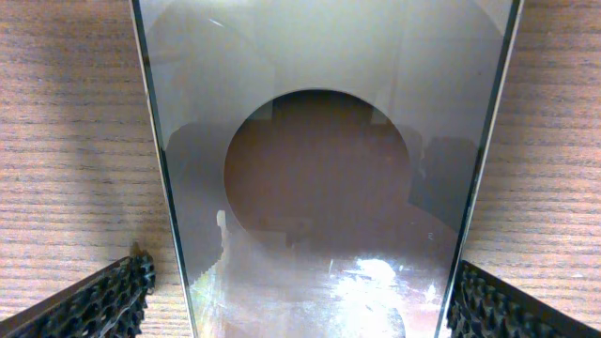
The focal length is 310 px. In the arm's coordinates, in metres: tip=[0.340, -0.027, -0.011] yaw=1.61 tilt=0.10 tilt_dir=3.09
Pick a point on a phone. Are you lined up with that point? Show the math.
Phone: pixel (324, 99)
Going straight down, the gripper lands at: (299, 277)
Offset right in the picture ≈ 0.005 m
Offset up in the picture ≈ 0.056 m
Picture right, in the arm's axes = (cos(yaw), sin(yaw)) = (cos(1.61), sin(1.61)) = (-0.039, 0.999)
Picture up, in the arm's axes = (-sin(yaw), cos(yaw)) = (-0.999, -0.039)
Move = offset right × picture right + offset up × picture up = 0.005 × (-0.039, 0.999) + 0.056 × (-0.999, -0.039) = (-0.056, 0.003) m
Goal = tip + move = (0.340, -0.027) + (-0.056, 0.003) = (0.284, -0.024) m
Distance to move = √((-0.056)² + 0.003²) = 0.056 m
Lined up (within 0.02 m)? 0.056 ≥ 0.02, so no
